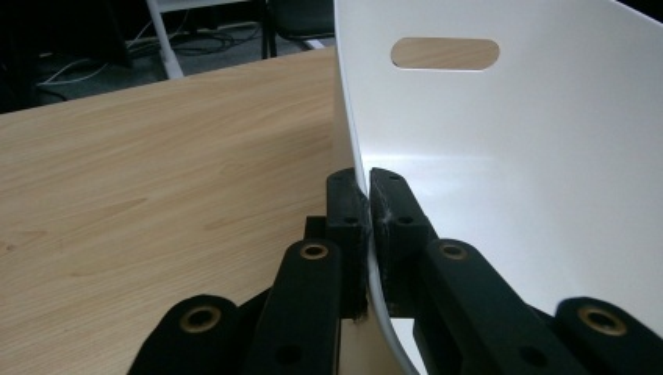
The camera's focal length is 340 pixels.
Range to point (538, 174) (cm)? Number only.
=> 27.1
Range to point (627, 125) (cm)? Number only.
=> 20.7
Range to point (643, 242) (cm)? Number only.
=> 19.8
Range to point (377, 182) (cm)? Number only.
=> 9.8
